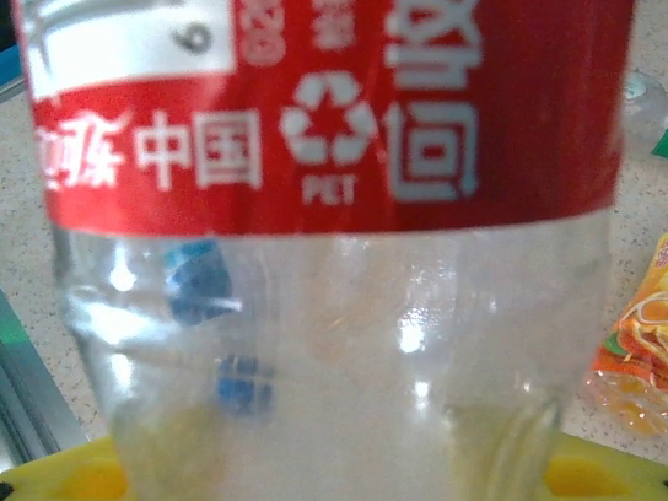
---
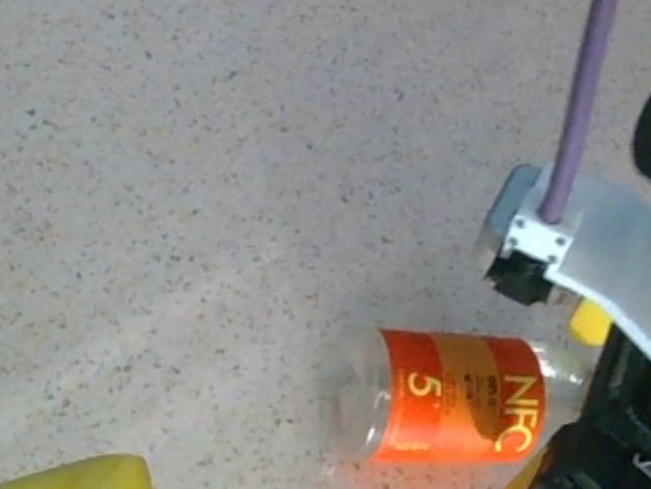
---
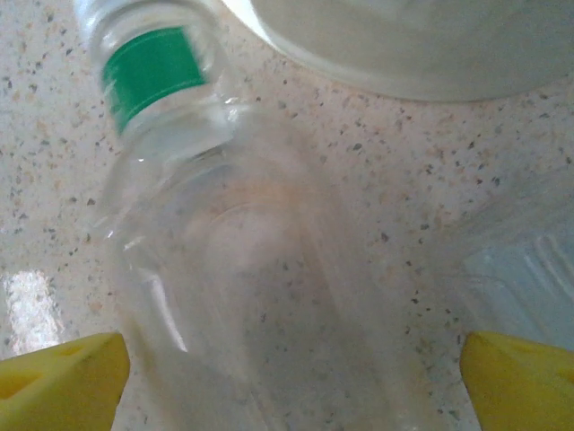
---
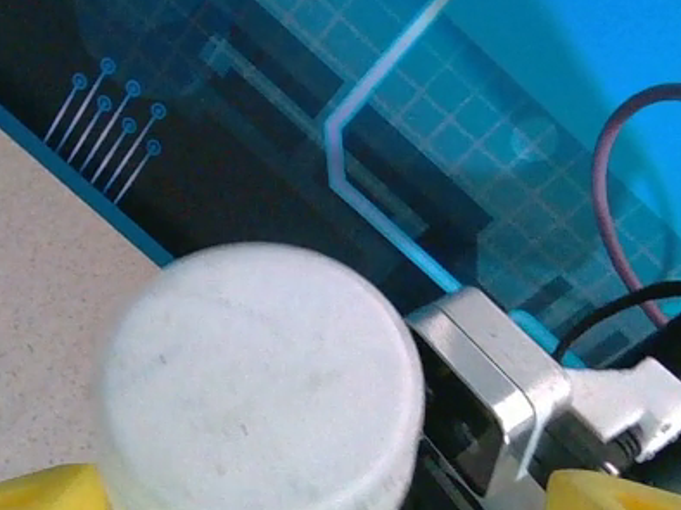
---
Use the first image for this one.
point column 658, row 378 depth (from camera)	25.4 cm
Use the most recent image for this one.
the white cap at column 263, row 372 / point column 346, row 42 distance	61.4 cm
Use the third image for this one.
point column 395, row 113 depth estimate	13.8 cm
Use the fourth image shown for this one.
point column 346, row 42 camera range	64.8 cm
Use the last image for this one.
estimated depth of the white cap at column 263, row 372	7.5 cm
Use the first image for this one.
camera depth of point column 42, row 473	6.6 cm
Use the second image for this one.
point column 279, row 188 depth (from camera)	43.8 cm
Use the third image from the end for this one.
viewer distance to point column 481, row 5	54.8 cm
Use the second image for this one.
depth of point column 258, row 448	37.3 cm
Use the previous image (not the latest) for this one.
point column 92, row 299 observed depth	12.4 cm
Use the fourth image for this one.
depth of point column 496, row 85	63.0 cm
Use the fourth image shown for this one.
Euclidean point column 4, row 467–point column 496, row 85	53.1 cm
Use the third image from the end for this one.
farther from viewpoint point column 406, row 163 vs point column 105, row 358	point column 406, row 163
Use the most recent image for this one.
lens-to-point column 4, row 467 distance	50.3 cm
